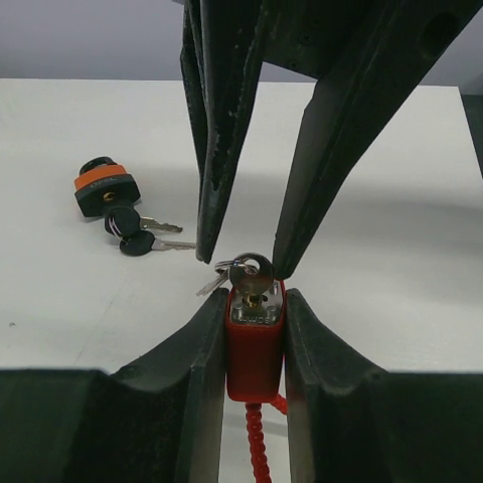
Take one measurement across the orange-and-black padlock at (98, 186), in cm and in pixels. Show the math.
Real size ≈ 4.4 cm
Edges: (75, 195), (131, 175)
Size in the image = √((131 − 75)² + (195 − 175)²) = 59 px
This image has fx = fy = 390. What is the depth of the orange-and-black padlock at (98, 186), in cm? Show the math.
Depth = focal length × real size ÷ size in the image = 390 × 4.4 ÷ 59 = 29.1 cm
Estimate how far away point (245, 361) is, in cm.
11.9
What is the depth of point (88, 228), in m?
0.301
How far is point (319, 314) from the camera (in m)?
0.229
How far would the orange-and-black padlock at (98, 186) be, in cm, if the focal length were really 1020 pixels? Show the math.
Depth = focal length × real size ÷ size in the image = 1020 × 4.4 ÷ 59 = 76.1 cm
